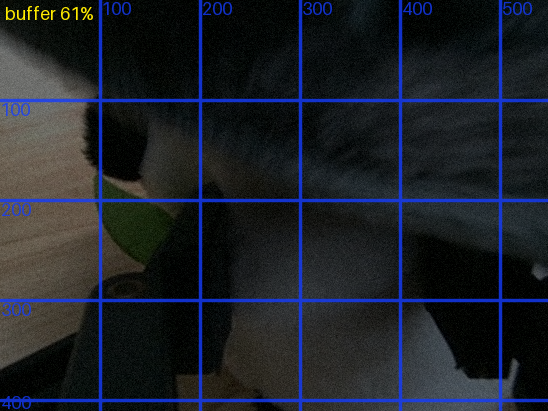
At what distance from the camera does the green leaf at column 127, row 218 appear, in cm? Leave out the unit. 12.3
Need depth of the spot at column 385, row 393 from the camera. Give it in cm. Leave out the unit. 9.1
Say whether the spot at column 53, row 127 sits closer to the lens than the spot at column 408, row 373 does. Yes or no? No.
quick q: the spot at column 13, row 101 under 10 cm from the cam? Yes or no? No.
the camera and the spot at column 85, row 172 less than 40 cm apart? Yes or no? Yes.
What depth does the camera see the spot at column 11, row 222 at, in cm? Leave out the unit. 15.9
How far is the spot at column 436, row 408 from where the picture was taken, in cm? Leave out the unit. 9.5
